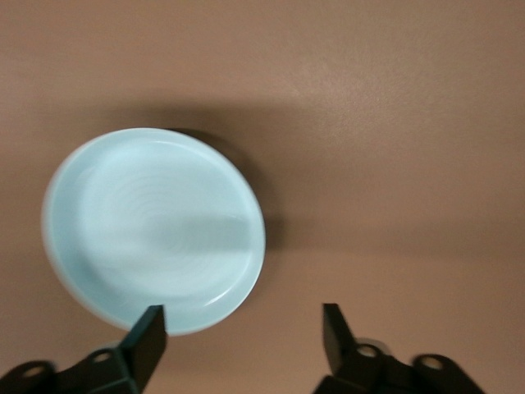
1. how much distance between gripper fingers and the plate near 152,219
5.4 inches.
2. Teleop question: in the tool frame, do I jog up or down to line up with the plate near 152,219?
Up.
